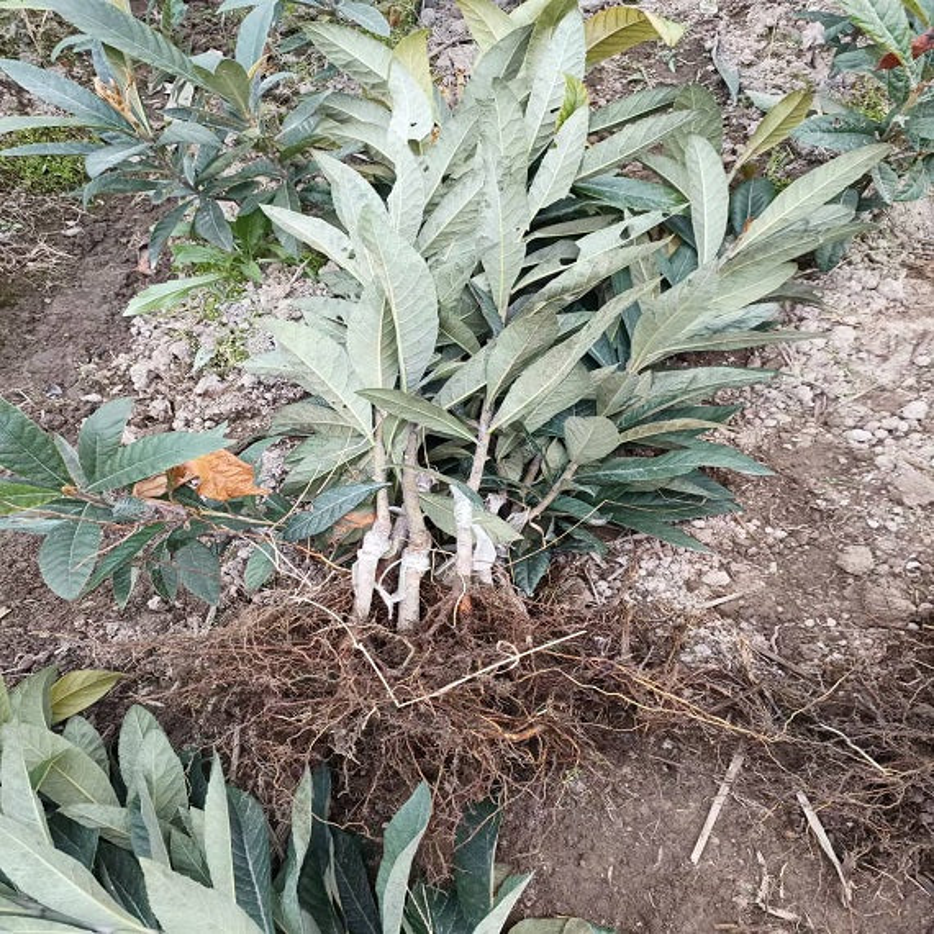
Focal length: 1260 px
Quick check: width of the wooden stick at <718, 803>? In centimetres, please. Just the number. 1.1
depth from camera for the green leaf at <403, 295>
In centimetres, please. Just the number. 118.0
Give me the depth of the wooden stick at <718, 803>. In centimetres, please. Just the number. 123.6
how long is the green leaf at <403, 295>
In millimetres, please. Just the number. 164
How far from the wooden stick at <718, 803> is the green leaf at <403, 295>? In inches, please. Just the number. 22.9
